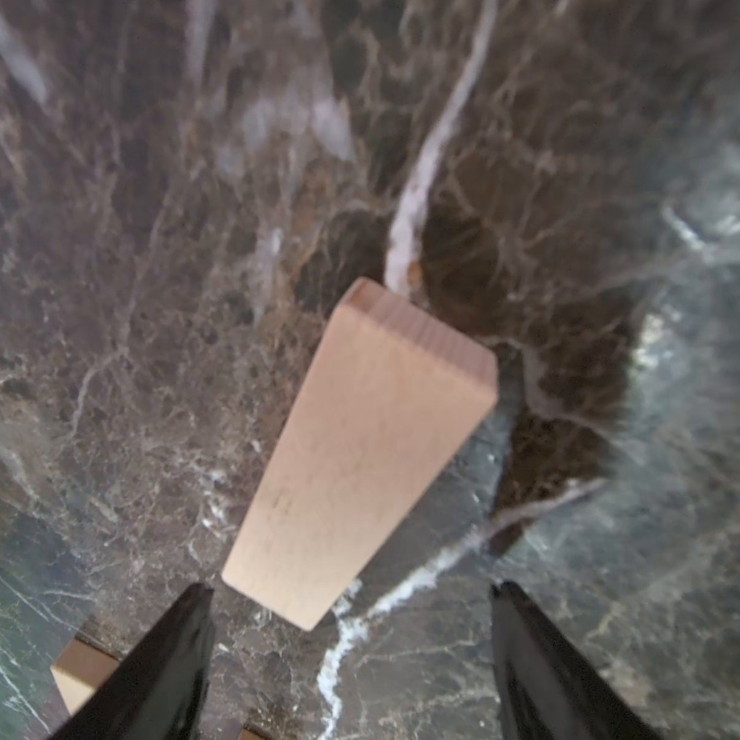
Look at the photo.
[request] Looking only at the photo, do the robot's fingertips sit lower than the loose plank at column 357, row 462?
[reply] Yes.
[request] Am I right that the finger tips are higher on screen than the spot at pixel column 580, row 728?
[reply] Yes.
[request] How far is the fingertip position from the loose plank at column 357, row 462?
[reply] 3.9 cm.
